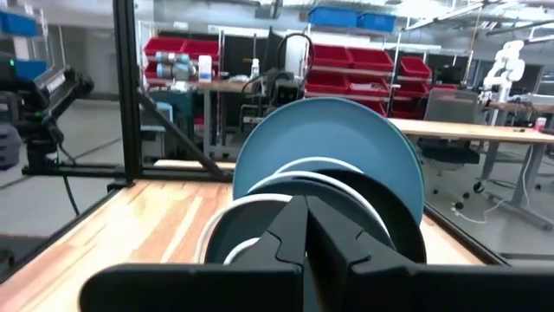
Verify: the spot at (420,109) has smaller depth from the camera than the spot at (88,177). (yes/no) No.
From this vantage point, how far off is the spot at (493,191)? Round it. 302 centimetres.
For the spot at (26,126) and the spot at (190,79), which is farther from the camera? The spot at (190,79).
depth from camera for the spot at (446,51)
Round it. 425 centimetres.
